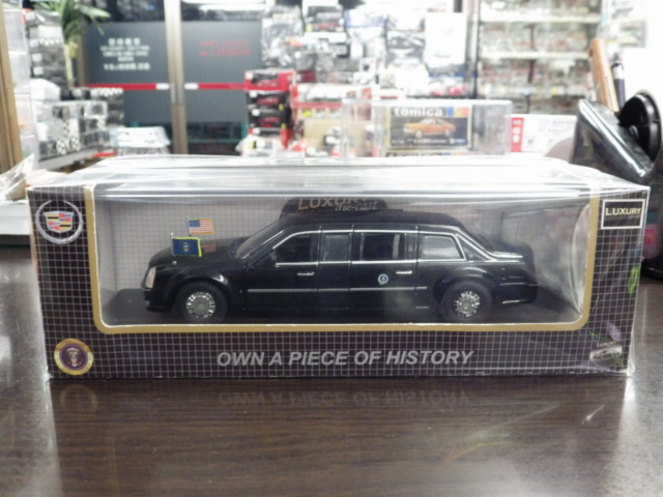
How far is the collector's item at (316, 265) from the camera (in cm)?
42.5
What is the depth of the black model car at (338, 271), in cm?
42.5
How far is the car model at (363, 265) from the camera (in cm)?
42.5
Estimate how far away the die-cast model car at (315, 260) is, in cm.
42.5
